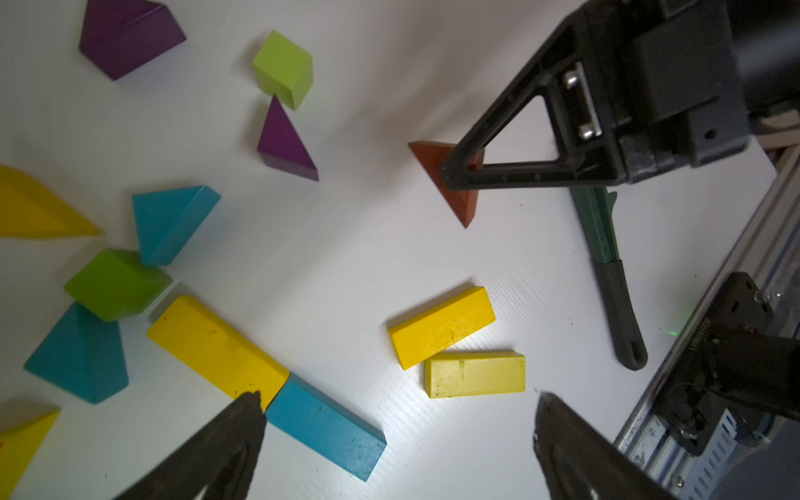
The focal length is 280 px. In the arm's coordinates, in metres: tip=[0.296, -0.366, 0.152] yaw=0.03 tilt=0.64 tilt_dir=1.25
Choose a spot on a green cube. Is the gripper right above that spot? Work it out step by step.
Green cube: at (115, 287)
Where the gripper would land: (358, 337)
Error right in the picture ≈ -0.147 m
Error up in the picture ≈ 0.038 m
Picture right, in the arm's axes = (cos(yaw), sin(yaw)) = (cos(0.03), sin(0.03)) = (1.000, 0.030)
Picture up, in the arm's axes = (-sin(yaw), cos(yaw)) = (-0.030, 1.000)
Move = error right × picture right + error up × picture up = -0.147 × (1.000, 0.030) + 0.038 × (-0.030, 1.000) = (-0.148, 0.034) m
Target = tip + move = (0.296, -0.366) + (-0.148, 0.034) = (0.148, -0.332) m
Distance to move = √((-0.148)² + 0.034²) = 0.152 m
Lined up (within 0.02 m)? 0.152 ≥ 0.02, so no
